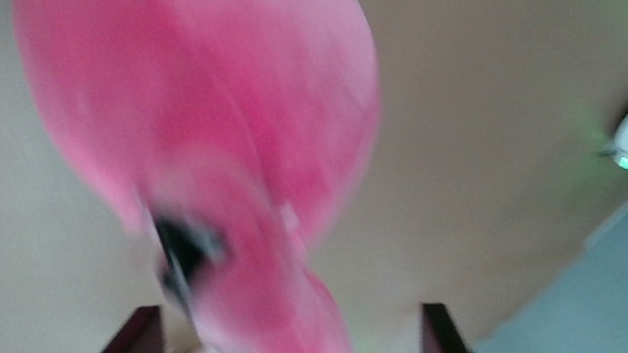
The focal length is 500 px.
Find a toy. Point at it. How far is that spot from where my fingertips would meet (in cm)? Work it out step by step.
Where the fingertips would meet: at (292, 316), depth ≈ 16.4 cm
Toy: at (200, 122), depth ≈ 17.7 cm
Forward = object depth − fingertip depth = 17.7 − 16.4 = 1.3 cm
Right of the fingertips ≈ -3.4 cm
Down from the fingertips ≈ -6.5 cm
Total distance = √(forward² + right² + down²) = √(1.3² + (-3.4)² + (-6.5)²) = 7.4 cm
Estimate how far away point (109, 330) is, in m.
0.515
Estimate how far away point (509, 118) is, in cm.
47.7
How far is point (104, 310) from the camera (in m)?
0.480
